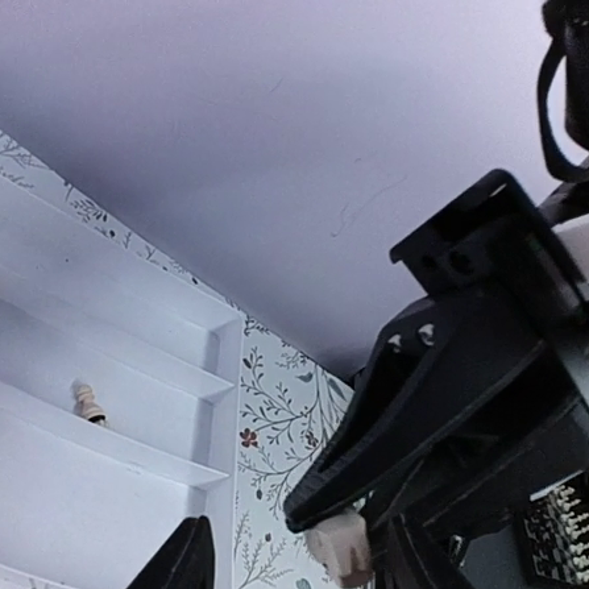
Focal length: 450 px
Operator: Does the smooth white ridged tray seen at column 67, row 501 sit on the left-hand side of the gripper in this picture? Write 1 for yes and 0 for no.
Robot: 1
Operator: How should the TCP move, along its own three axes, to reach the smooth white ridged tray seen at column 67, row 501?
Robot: left by 14.1 cm, down by 11.7 cm, forward by 9.6 cm
